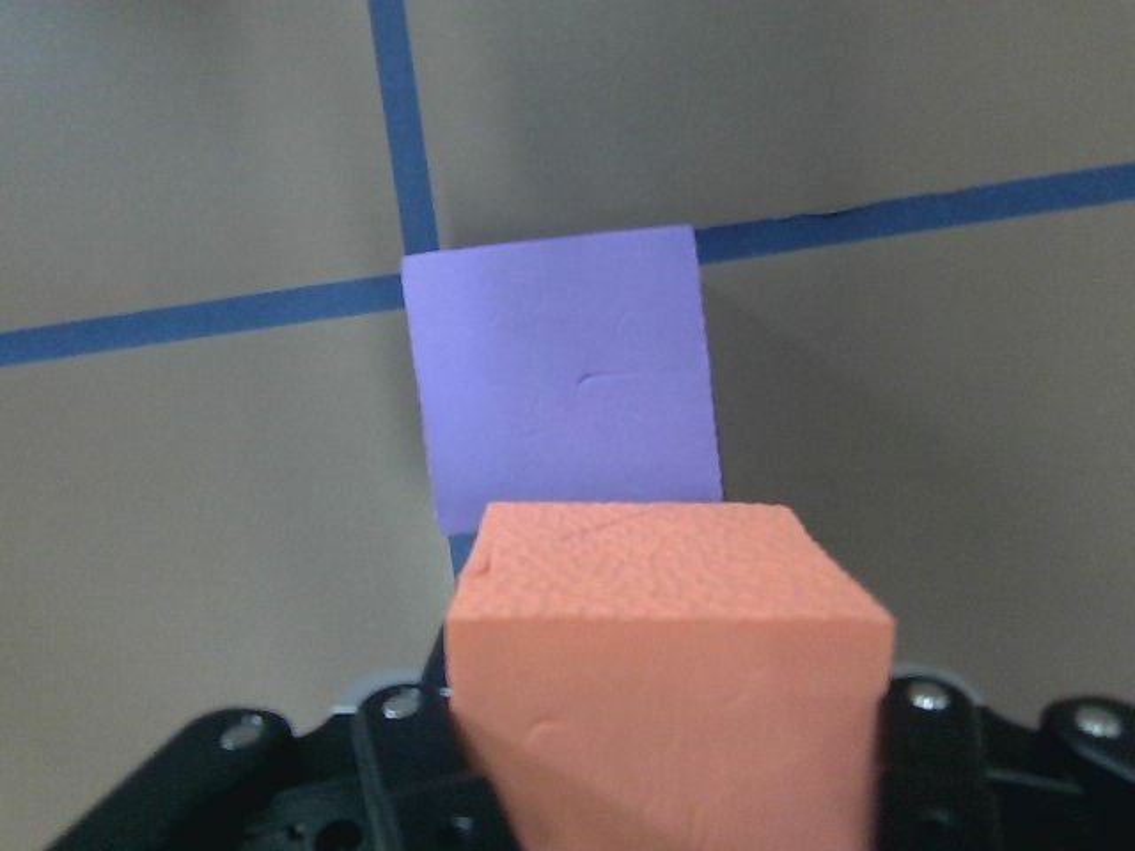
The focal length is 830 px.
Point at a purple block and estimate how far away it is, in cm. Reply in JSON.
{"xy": [563, 374], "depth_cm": 16.9}
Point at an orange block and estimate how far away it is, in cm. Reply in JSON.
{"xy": [665, 692], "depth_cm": 10.9}
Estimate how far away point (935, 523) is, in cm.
23.3
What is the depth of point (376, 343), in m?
0.236
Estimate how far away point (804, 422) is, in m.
0.232
